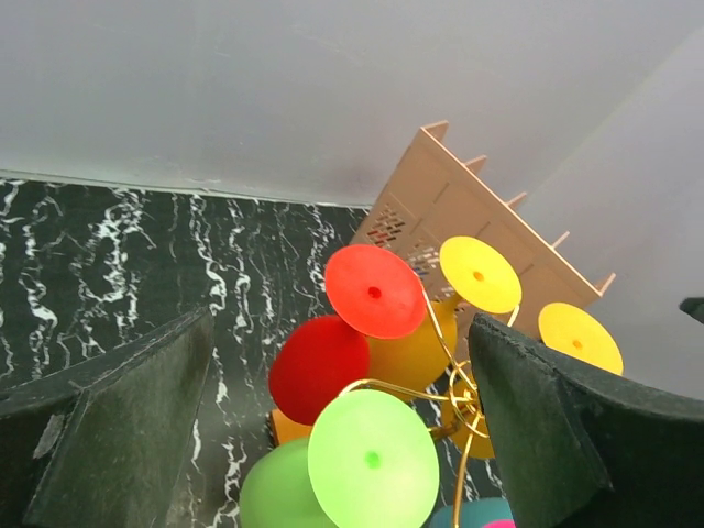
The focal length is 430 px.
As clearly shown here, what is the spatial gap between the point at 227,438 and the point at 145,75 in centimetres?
49.8

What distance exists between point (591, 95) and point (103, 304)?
36.77 inches

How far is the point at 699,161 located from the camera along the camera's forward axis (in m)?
0.735

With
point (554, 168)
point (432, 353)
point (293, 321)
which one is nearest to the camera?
point (432, 353)

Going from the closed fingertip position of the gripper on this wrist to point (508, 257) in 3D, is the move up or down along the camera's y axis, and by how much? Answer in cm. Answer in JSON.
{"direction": "up", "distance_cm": 3.1}

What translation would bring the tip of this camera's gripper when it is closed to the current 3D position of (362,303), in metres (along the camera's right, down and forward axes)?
(0.014, 0.005, 0.134)

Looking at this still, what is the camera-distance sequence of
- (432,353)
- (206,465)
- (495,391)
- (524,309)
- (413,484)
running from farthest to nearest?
(524,309), (206,465), (432,353), (413,484), (495,391)

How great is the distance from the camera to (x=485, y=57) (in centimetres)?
71.5

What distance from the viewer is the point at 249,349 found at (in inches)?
23.81

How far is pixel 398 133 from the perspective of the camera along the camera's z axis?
79.6 centimetres

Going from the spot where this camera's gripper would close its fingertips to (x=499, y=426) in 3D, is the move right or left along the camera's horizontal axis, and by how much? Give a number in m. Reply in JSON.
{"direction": "right", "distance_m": 0.045}

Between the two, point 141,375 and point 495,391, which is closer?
point 141,375

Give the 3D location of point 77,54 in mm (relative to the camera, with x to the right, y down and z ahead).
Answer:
(-343, -274, 548)

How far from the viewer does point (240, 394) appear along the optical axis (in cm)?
56.2

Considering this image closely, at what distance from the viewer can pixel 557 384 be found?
0.086 metres

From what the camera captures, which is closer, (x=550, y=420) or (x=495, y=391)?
(x=550, y=420)

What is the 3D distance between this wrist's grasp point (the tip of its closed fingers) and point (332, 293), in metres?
0.129

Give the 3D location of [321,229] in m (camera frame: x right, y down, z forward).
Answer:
(-0.041, -0.070, 0.803)

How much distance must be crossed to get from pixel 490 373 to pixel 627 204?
0.898 meters

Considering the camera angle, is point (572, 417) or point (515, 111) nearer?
point (572, 417)

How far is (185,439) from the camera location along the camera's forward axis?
0.125 m

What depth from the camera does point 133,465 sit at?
0.094m

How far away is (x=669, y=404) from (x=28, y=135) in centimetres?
77.3

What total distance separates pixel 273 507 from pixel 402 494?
0.356ft

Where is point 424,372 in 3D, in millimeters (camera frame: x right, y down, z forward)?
(77, 102, 417)

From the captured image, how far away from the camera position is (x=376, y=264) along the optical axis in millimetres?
306

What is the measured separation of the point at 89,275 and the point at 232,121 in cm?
31.4
